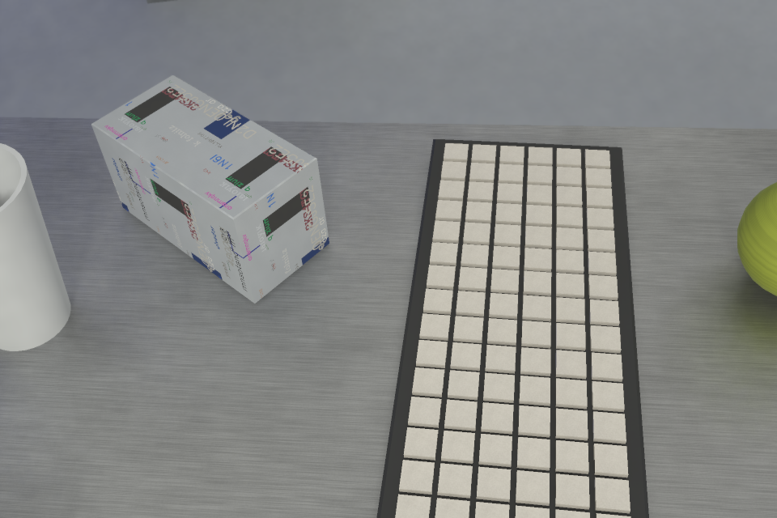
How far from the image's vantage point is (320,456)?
46.4 cm

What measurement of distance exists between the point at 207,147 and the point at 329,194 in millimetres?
104

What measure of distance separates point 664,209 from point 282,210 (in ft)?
0.82

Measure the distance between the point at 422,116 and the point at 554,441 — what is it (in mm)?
1565

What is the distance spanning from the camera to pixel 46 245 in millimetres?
495

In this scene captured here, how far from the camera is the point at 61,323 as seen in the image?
0.53 metres

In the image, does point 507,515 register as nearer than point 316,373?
Yes

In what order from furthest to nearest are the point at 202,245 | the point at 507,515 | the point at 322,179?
1. the point at 322,179
2. the point at 202,245
3. the point at 507,515

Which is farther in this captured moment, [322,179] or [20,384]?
[322,179]

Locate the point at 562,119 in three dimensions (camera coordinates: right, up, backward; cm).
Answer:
(38.2, 30.7, -192.4)

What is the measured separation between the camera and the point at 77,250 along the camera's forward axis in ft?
1.89

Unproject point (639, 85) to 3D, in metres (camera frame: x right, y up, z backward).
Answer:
(0.570, 0.395, -1.992)

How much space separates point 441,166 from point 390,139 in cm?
6.1

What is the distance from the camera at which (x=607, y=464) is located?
433mm

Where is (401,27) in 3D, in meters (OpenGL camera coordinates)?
(0.032, 0.581, -2.201)

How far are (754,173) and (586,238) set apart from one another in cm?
14.3

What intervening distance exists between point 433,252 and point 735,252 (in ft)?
0.62

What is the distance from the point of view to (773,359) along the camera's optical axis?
49.1 centimetres

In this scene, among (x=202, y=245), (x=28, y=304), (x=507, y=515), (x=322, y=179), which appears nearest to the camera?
(x=507, y=515)

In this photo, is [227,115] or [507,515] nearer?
[507,515]

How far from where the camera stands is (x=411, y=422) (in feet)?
1.50

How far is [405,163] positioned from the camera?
2.032ft

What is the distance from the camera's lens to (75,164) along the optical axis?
63.7cm
